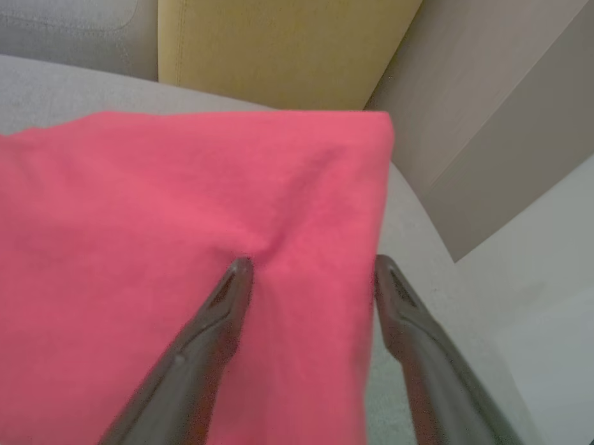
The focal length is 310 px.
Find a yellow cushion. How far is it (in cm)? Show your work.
Location: (286, 47)
Endpoints: (158, 47), (396, 47)
Apparent size = 396 − 158 = 238 px
Actual size ≈ 31.5 cm
Distance = focal length × actual size / apparent size = 310 × 31.5 / 238 = 41.0 cm
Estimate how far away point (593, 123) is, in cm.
35.3
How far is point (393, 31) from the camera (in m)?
0.409
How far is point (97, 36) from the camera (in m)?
0.397
